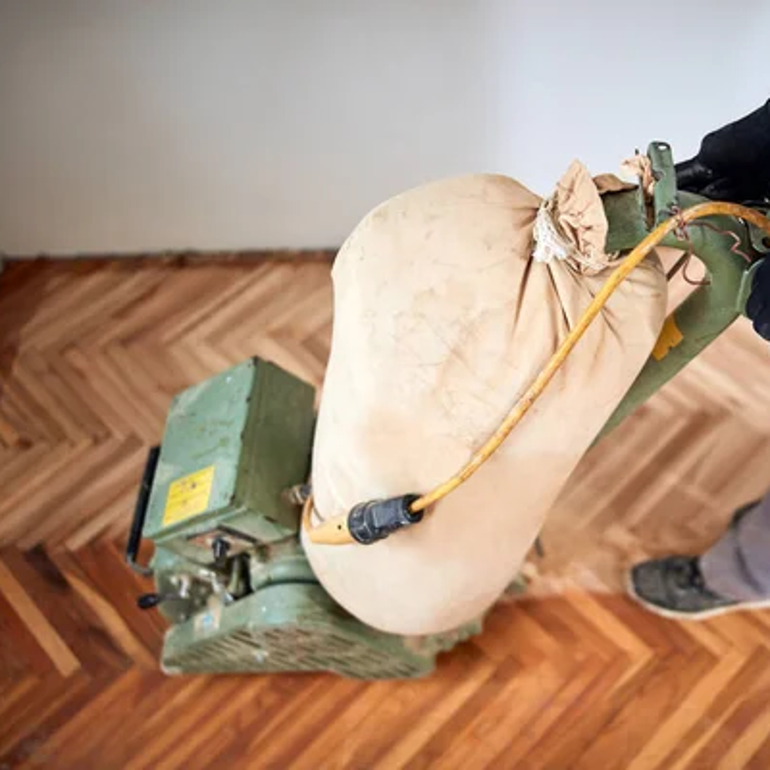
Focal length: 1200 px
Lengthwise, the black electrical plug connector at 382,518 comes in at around 0.3 feet.
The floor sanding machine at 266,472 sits 5.8 feet from the camera.
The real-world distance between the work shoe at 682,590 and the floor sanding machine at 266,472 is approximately 2.7 feet.
